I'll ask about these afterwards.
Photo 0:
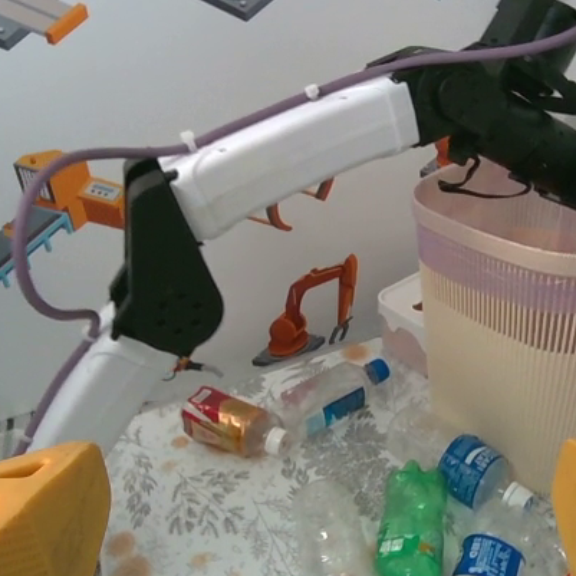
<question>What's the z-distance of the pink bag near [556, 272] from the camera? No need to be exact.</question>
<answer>I'd say 451 mm.</answer>
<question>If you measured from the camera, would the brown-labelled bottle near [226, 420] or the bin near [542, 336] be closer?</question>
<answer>The bin is the nearer one.</answer>
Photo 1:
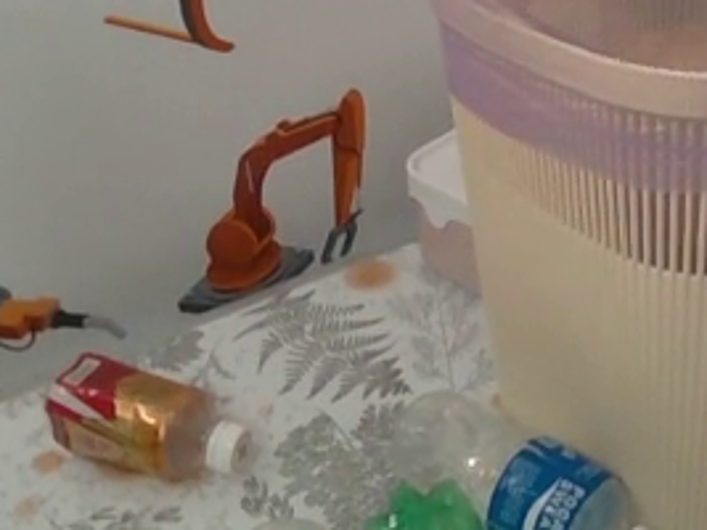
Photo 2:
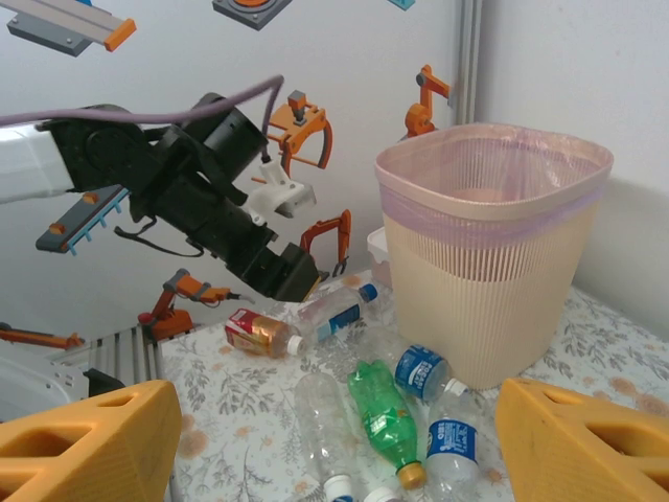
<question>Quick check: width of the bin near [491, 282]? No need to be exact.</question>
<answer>It measures about 250 mm.</answer>
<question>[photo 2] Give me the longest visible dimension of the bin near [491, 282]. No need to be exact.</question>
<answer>It's about 351 mm long.</answer>
